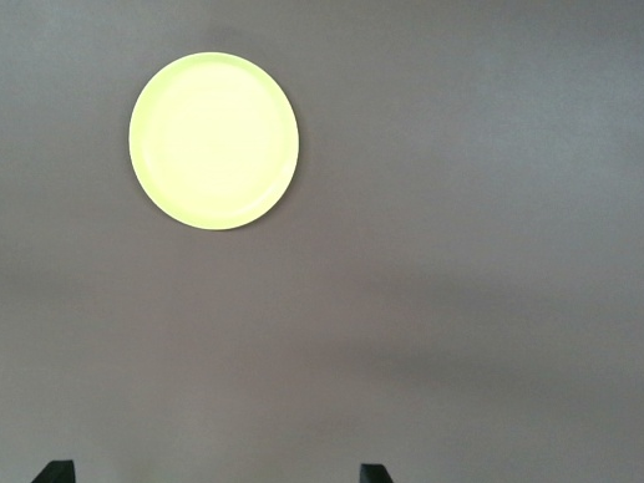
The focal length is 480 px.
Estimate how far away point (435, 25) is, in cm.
49.4
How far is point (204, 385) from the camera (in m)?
0.641
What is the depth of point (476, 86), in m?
0.511
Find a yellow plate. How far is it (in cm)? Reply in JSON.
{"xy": [213, 140], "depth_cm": 53.8}
